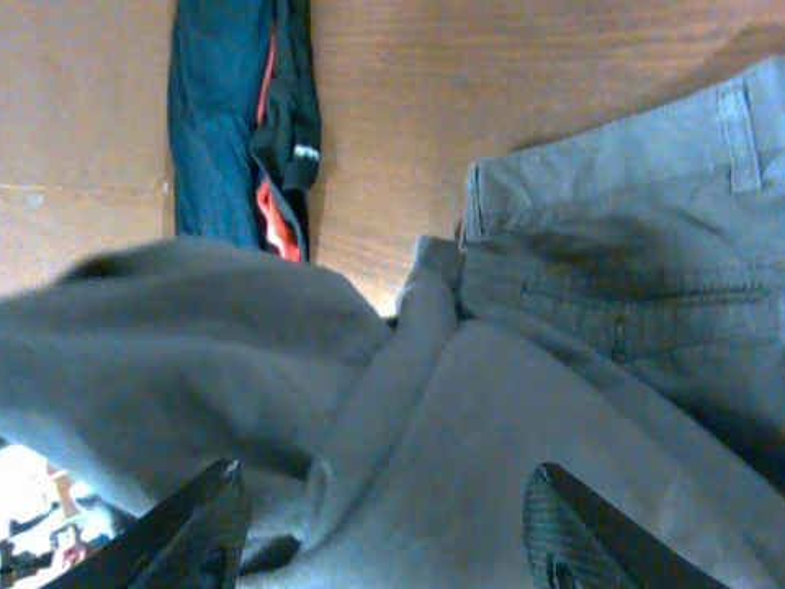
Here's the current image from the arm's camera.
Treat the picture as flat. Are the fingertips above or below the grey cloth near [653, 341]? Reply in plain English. The fingertips appear below the grey cloth near [653, 341] in the picture.
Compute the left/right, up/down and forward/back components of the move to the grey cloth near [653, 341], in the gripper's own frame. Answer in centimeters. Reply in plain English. Measured from the fingertips in the gripper's own frame, the grey cloth near [653, 341] lies 13.5 cm to the right, 6.2 cm down and 16.2 cm forward.
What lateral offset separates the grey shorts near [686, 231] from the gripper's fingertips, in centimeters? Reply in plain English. Taken left-right from the claw, the grey shorts near [686, 231] is located 14.7 cm to the right.
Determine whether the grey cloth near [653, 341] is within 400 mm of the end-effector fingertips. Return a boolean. true
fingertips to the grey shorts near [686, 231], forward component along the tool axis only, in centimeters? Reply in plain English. The remaining forward travel before the fingers are even with the grey shorts near [686, 231] is 17.7 cm.
